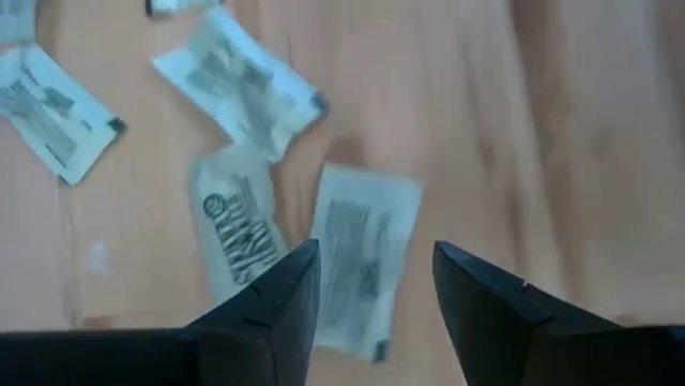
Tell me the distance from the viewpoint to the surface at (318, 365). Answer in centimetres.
12.0
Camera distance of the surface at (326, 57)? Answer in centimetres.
12.5
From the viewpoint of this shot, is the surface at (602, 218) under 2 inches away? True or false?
False.
